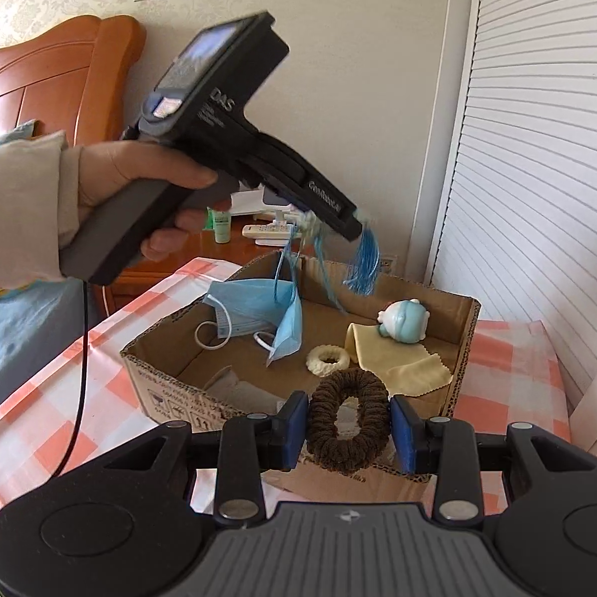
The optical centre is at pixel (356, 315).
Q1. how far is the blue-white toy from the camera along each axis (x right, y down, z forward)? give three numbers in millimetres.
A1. 56, 4, 387

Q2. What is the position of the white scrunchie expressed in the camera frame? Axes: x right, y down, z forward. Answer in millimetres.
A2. -21, 44, 371

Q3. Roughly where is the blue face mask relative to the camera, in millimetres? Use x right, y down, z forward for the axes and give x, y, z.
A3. -94, -8, 374

